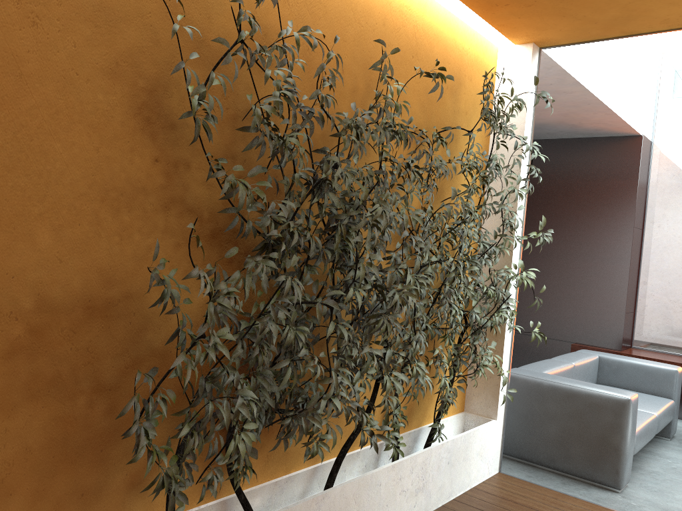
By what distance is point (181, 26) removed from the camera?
2.16 meters

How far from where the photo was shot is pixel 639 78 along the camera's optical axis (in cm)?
624

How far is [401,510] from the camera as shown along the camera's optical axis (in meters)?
3.18

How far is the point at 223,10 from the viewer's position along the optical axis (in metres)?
2.30

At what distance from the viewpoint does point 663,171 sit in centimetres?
678

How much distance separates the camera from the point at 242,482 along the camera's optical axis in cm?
259

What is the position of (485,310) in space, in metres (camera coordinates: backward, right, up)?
(-3.76, 0.92, -0.35)

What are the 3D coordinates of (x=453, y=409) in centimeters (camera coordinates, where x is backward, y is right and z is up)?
(-410, 78, -107)

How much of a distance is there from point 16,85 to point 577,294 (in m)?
6.39

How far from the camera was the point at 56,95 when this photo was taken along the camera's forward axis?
184 centimetres

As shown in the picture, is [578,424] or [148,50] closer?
[148,50]

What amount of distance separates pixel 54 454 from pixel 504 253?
9.18 ft

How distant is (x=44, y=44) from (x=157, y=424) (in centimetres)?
121

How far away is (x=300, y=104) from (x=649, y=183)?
5.79 meters

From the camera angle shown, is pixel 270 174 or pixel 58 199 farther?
pixel 270 174

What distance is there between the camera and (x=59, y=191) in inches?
73.7

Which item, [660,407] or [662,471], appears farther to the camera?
[660,407]

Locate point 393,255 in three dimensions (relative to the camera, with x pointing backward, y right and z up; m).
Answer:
(-2.89, 0.26, 0.00)

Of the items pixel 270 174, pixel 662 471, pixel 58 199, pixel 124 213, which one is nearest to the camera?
pixel 58 199

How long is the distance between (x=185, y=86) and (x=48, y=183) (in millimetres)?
633

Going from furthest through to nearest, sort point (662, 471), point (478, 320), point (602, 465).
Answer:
point (662, 471)
point (602, 465)
point (478, 320)

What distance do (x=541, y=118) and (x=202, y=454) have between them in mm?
5089

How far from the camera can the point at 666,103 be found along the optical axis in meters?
6.79
